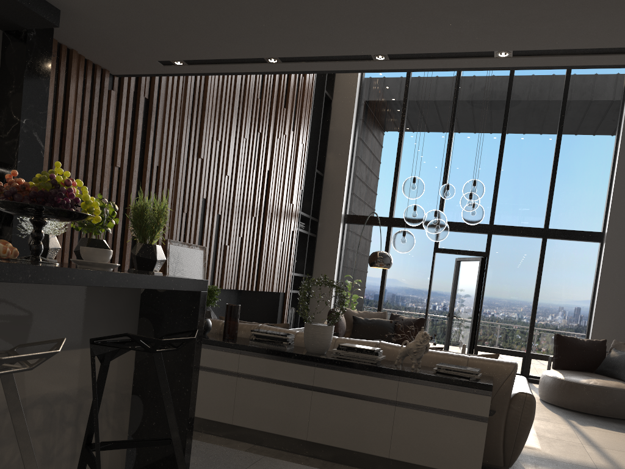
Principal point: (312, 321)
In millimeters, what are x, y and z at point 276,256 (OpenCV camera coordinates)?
(-525, -935, 7723)

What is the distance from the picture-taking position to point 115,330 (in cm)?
220

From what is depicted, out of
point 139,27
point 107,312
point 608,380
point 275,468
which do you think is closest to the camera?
point 107,312

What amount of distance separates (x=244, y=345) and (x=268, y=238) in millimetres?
3862

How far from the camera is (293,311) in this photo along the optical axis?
9.38 m

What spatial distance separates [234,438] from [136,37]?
279 cm

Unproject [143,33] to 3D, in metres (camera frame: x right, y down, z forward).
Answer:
(-1.08, -1.84, 3.42)

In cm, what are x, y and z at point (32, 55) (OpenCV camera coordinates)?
(-176, -167, 337)

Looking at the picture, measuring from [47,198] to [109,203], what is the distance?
1.22 ft

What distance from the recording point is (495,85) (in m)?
8.98

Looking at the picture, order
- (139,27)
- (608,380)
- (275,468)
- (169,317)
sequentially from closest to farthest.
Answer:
1. (169,317)
2. (275,468)
3. (139,27)
4. (608,380)

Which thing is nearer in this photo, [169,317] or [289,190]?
[169,317]

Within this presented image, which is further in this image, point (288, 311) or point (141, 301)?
point (288, 311)

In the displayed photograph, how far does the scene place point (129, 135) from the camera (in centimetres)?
451

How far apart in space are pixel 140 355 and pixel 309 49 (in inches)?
88.4

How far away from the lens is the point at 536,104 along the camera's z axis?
8778mm

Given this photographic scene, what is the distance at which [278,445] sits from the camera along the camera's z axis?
377 centimetres

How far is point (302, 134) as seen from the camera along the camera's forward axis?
26.3 feet

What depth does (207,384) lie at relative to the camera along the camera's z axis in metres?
3.92

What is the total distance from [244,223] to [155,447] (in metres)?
4.68

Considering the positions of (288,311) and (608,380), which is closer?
(608,380)

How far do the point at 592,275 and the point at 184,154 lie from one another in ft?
22.0

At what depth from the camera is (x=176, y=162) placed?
203 inches
